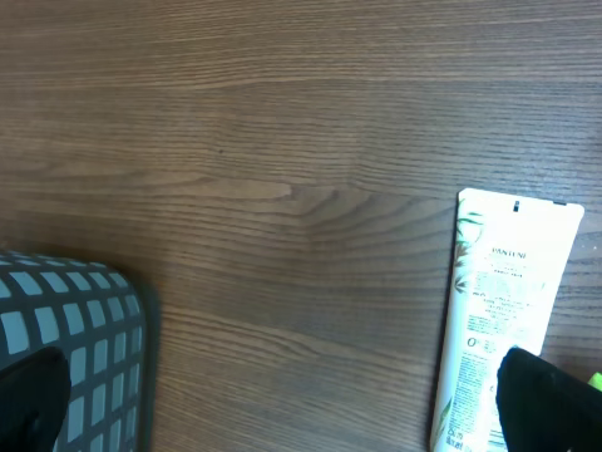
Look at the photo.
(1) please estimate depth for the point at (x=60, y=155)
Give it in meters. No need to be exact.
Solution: 0.41 meters from the camera.
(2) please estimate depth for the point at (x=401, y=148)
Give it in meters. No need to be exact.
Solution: 0.32 meters from the camera.
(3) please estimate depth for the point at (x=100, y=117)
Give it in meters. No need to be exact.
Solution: 0.40 meters from the camera.
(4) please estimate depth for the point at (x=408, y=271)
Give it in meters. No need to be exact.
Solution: 0.32 meters from the camera.
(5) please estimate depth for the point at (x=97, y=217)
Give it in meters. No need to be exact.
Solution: 0.40 meters from the camera.
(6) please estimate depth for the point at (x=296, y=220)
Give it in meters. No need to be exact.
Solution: 0.34 meters from the camera.
